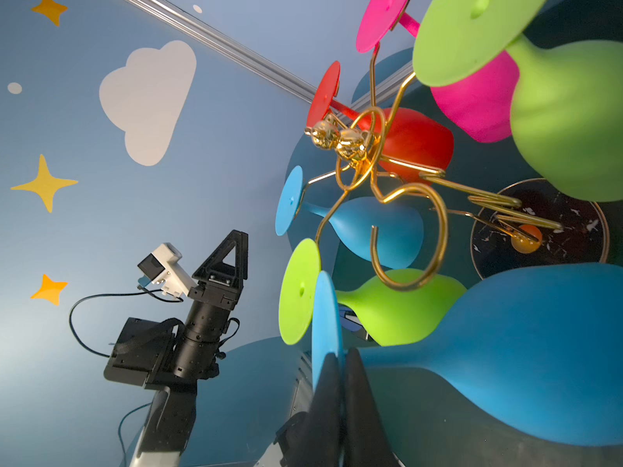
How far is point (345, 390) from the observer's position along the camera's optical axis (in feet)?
0.250

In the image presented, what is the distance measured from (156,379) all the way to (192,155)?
50.0cm

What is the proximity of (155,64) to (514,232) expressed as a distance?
83.3cm

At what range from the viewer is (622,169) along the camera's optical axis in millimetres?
139

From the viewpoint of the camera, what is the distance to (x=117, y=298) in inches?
26.35

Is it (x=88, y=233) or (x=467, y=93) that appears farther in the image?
(x=88, y=233)

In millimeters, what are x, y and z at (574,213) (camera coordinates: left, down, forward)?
(-305, -21, 276)

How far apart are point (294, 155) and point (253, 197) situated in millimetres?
175

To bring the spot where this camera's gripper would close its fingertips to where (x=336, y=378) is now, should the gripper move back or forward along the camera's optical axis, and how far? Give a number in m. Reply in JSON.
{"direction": "back", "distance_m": 0.017}

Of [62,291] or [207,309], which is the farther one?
[62,291]

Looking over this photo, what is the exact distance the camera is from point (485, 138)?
0.259 m

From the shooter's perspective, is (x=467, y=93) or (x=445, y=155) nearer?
(x=467, y=93)

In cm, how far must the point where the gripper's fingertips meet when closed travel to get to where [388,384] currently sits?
48.3

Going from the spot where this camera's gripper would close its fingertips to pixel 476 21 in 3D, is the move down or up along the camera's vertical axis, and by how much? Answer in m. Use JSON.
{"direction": "up", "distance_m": 0.134}

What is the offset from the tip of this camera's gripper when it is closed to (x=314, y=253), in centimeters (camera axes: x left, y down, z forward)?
(0.5, -3.0, 10.8)

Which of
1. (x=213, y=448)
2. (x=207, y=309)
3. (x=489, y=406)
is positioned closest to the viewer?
(x=489, y=406)

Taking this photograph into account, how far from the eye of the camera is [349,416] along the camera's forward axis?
0.223ft

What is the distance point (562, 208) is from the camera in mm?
288

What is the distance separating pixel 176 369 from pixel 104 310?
0.389 metres

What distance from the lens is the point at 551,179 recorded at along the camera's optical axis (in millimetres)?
171

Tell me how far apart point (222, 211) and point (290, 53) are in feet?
1.421

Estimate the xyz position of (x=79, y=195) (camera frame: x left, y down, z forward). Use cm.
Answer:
(51.0, -8.2, 62.9)

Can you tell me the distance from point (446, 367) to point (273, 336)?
0.768 meters

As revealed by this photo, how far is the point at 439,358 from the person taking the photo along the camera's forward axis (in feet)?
0.342

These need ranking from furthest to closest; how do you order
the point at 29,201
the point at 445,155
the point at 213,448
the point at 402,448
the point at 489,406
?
the point at 213,448 → the point at 29,201 → the point at 402,448 → the point at 445,155 → the point at 489,406

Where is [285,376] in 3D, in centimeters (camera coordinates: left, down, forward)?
(7.5, 40.3, 83.9)

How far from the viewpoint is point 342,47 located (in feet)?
1.944
